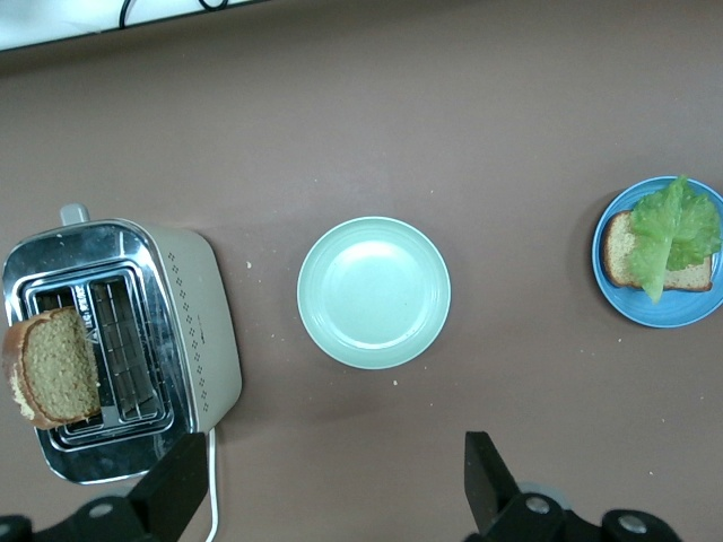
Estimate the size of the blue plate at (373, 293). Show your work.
Real size ≈ 19.8 cm
Opposite edges: (297, 293), (450, 293)
Size in pixels = 450 - 297 = 153 px
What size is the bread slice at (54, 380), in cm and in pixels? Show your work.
Real size ≈ 10.1 cm
Opposite edges: (33, 317), (69, 423)
Size in pixels = sqrt((69 - 33)^2 + (423 - 317)^2) = 112 px
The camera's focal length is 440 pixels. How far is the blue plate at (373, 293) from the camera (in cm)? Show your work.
Depth = focal length * real size / size in pixels = 440 * 19.8 / 153 = 56.9 cm
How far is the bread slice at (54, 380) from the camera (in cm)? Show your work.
Depth = focal length * real size / size in pixels = 440 * 10.1 / 112 = 39.7 cm
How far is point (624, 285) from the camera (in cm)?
57.4
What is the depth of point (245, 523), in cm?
60.2
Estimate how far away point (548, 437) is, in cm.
59.7
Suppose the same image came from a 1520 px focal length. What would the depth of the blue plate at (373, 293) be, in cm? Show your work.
Depth = focal length * real size / size in pixels = 1520 * 19.8 / 153 = 196.7 cm
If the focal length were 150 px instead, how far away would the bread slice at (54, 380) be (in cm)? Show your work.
Depth = focal length * real size / size in pixels = 150 * 10.1 / 112 = 13.5 cm
